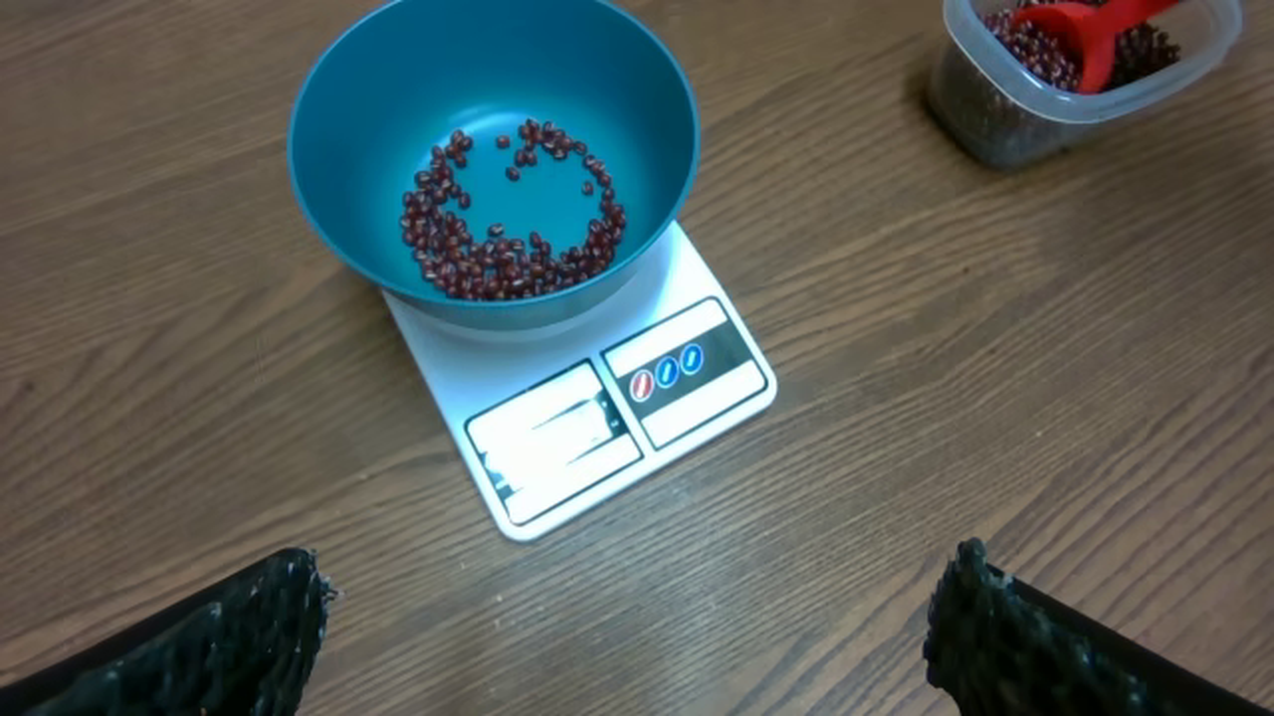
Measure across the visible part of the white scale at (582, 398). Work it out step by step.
True size ≈ 15.3 cm
Edges: (445, 424), (721, 286)
Size in pixels = √((721 - 445)² + (424 - 286)²) = 309 px
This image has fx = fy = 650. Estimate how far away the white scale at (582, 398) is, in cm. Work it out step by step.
Depth = focal length · true size / size in pixels = 650 · 15.3 / 309 = 32.2 cm
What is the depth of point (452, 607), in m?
0.292
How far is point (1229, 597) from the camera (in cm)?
31.5
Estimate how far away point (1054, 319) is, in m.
0.365
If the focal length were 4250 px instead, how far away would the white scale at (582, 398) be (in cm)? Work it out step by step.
Depth = focal length · true size / size in pixels = 4250 · 15.3 / 309 = 210.4 cm
